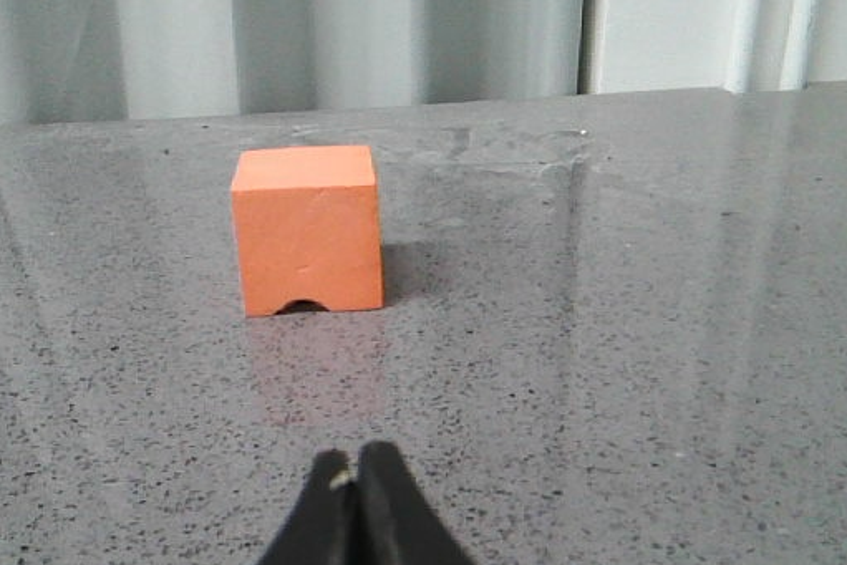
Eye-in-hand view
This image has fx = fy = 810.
<question>Robot, is the orange cube at (305, 227) under 10 centimeters from your finger tips?</question>
<answer>no</answer>
